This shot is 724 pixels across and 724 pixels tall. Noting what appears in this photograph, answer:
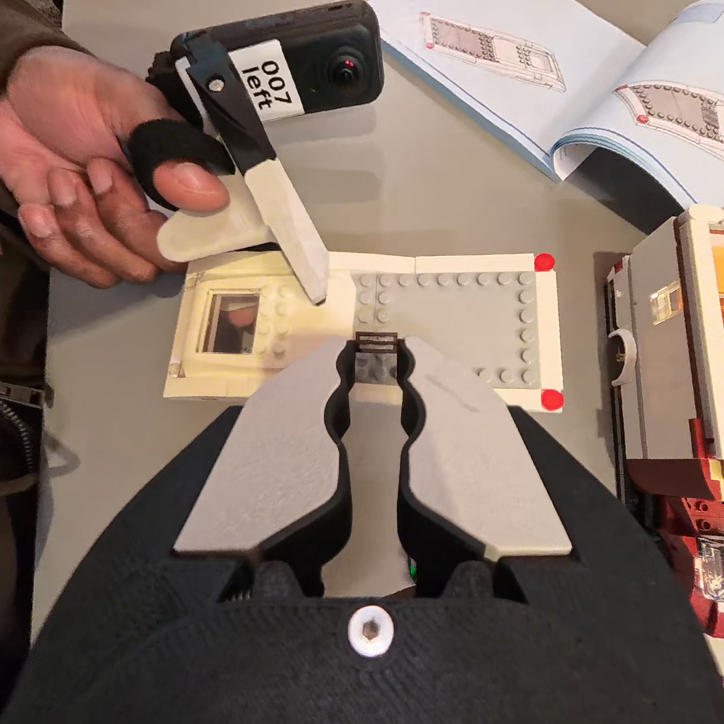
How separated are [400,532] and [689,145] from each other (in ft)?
0.87

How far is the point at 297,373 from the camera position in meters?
0.11

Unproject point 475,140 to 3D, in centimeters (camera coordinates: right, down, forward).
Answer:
(7.9, -15.1, 26.1)

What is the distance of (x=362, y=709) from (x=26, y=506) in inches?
9.70

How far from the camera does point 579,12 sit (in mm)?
277

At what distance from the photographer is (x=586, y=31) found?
0.892 ft

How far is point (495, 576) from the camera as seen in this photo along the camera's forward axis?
61 millimetres

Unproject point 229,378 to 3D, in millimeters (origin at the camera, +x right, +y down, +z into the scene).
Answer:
(-52, 7, 155)

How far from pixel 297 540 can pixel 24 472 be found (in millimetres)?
226

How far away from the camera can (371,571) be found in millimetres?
199

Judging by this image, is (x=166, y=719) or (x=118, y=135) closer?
(x=166, y=719)

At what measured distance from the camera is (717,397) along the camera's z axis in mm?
145

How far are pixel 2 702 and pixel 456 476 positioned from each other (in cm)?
27.5

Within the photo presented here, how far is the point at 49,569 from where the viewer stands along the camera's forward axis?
208 mm

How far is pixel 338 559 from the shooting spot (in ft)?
0.66

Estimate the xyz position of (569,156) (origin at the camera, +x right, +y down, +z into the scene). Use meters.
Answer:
(0.136, -0.133, 0.244)

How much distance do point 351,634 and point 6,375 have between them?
24.6 cm

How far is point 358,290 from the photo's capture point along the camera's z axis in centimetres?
16.1

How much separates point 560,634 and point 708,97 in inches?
11.74
